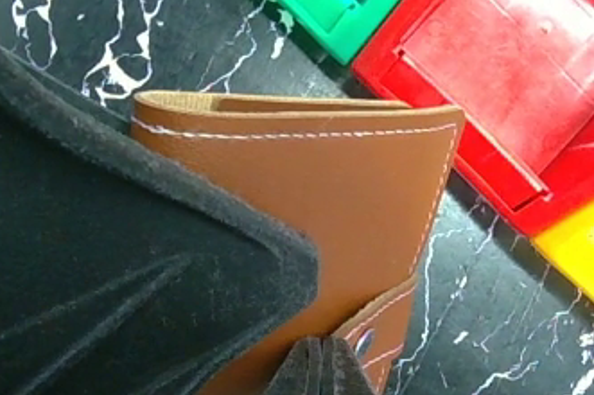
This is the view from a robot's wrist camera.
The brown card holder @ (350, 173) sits 13cm from the camera.
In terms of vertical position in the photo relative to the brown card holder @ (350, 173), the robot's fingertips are further down.
